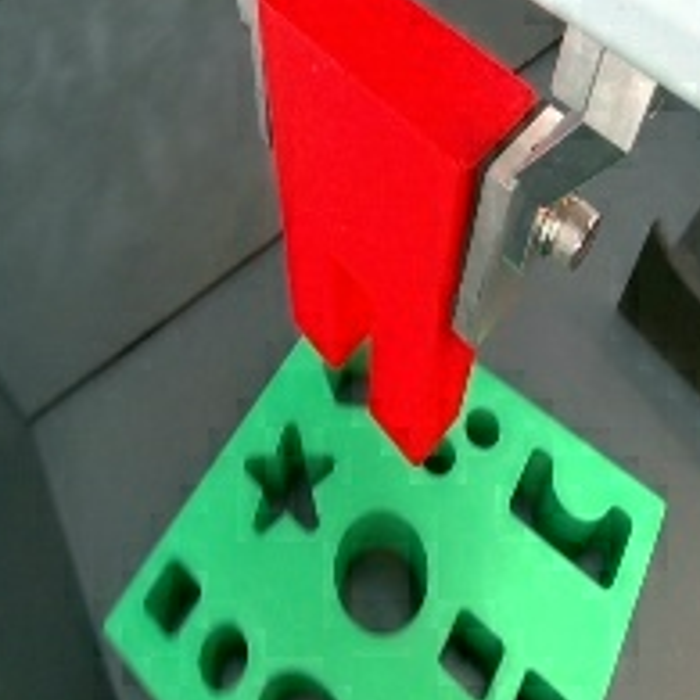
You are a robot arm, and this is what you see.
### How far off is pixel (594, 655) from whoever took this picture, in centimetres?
29.5

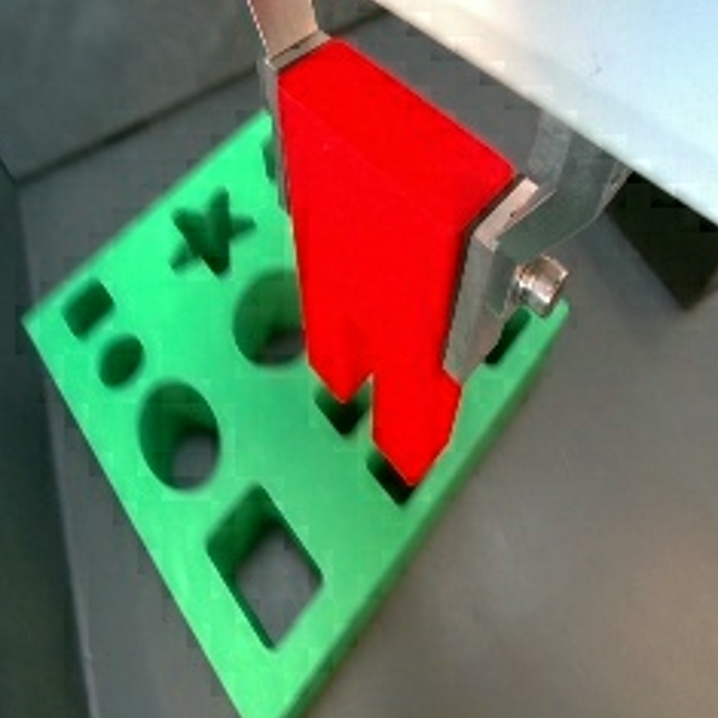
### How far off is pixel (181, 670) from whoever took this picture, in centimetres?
25.1

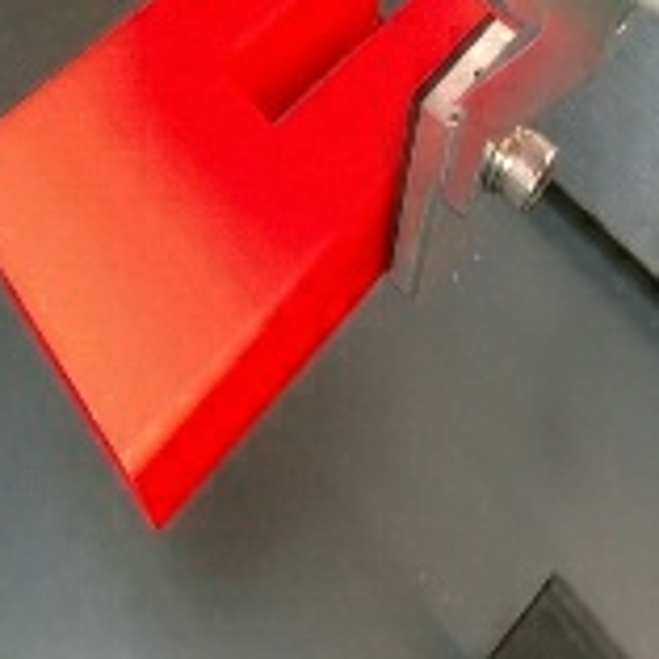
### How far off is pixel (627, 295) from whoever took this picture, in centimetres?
27.3

